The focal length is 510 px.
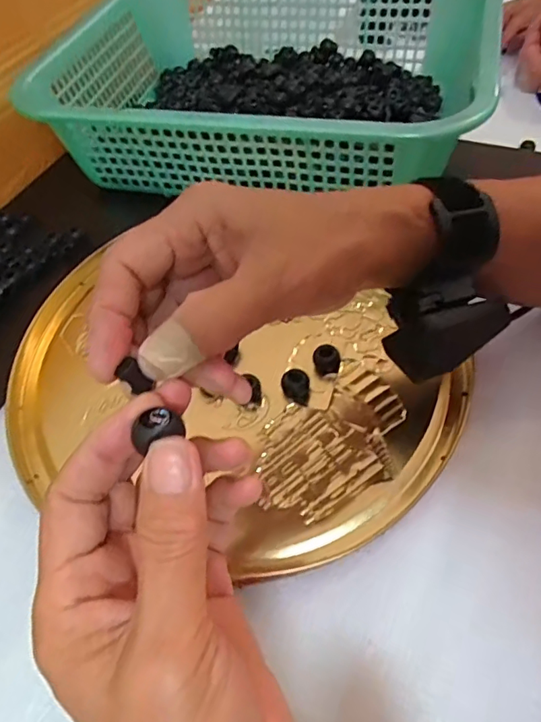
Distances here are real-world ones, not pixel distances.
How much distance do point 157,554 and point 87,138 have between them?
388 mm

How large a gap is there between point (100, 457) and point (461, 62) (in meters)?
0.528

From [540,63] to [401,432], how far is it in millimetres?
663

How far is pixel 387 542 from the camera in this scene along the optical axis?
0.893 ft

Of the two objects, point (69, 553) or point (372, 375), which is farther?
point (372, 375)

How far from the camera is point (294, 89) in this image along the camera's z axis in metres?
0.499

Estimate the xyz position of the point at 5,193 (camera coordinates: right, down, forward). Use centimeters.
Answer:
(-27.4, -17.3, 52.0)

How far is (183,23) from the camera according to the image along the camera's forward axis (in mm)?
585

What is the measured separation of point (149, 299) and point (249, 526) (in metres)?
0.136

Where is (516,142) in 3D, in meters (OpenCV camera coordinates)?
(0.323, -0.286, 0.654)

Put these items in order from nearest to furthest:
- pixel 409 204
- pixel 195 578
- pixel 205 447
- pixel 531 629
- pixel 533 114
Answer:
pixel 195 578 → pixel 205 447 → pixel 409 204 → pixel 531 629 → pixel 533 114

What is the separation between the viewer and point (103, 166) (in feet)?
1.493

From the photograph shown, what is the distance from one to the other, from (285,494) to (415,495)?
71 millimetres

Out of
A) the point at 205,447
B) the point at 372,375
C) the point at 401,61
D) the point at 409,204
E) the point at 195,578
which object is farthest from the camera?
the point at 401,61

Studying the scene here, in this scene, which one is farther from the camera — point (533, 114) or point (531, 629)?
point (533, 114)

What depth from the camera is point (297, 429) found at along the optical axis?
31.0cm

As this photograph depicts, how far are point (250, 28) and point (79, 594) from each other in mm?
614

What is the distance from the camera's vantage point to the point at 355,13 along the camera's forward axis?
0.536 metres

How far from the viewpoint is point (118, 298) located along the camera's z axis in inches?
7.56

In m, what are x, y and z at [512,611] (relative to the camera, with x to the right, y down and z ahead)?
(0.121, 0.125, 0.260)

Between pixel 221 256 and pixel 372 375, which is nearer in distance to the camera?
pixel 221 256

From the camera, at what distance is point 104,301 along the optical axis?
0.190m

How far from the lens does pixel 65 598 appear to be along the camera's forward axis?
160 mm
